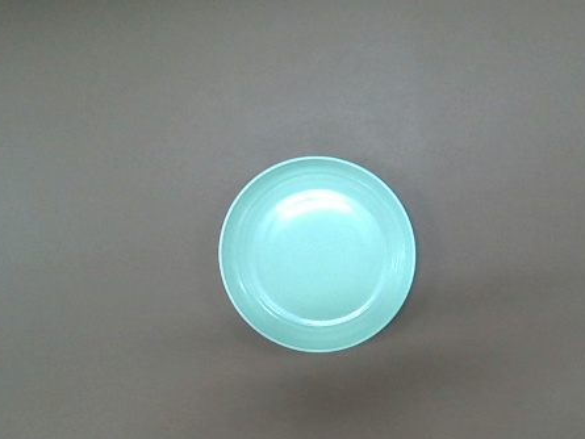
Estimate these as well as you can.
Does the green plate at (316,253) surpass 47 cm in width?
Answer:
No.
